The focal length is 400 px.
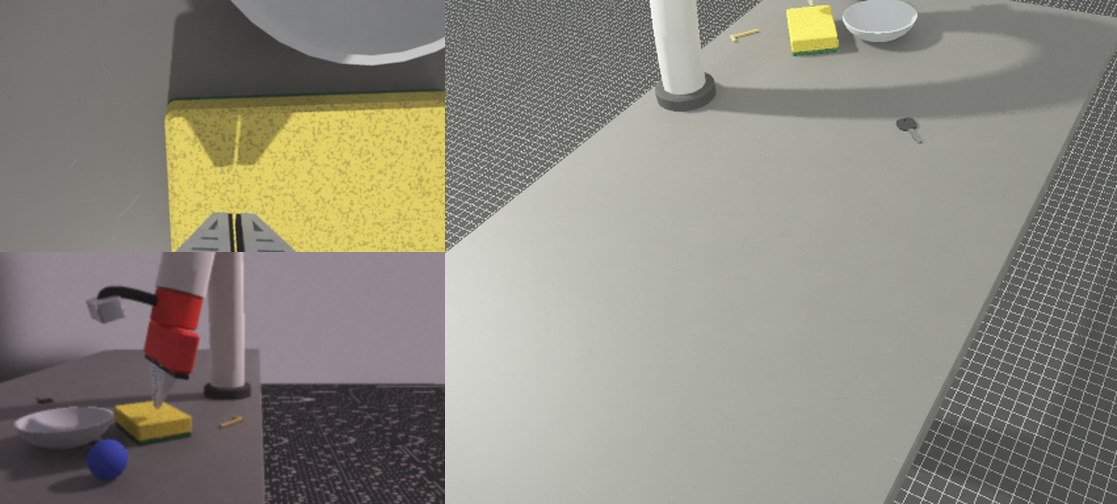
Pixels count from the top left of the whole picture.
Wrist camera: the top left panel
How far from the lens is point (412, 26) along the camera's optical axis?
13.9 centimetres

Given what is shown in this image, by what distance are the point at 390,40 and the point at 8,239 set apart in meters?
0.17

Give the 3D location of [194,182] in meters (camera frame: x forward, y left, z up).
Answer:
(0.135, 0.010, -0.019)

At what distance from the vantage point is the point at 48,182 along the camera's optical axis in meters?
0.16

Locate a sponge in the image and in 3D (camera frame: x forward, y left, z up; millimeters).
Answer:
(336, 177), at (141, -40, -18)

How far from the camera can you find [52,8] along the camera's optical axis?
0.474 feet

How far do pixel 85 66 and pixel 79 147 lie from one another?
1.25 inches

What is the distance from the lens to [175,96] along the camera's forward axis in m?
0.16

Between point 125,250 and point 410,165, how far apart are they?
118 millimetres

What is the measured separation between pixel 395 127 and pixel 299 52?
4.5 cm

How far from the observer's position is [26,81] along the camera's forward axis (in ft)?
0.49

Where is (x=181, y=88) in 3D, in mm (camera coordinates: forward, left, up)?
(156, 16, 14)

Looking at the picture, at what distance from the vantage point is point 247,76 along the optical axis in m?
0.16

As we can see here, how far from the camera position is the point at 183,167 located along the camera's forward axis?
0.13m

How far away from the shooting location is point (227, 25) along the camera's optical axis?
152 millimetres
